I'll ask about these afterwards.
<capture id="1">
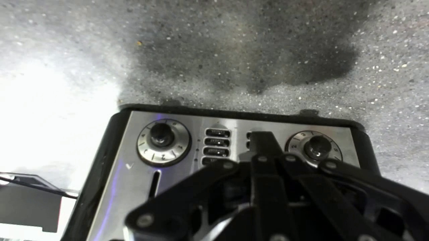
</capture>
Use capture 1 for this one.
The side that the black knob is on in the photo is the right.
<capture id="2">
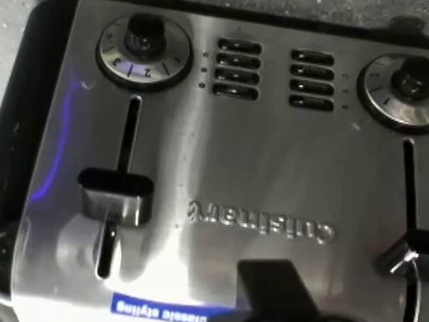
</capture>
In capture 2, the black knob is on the right.
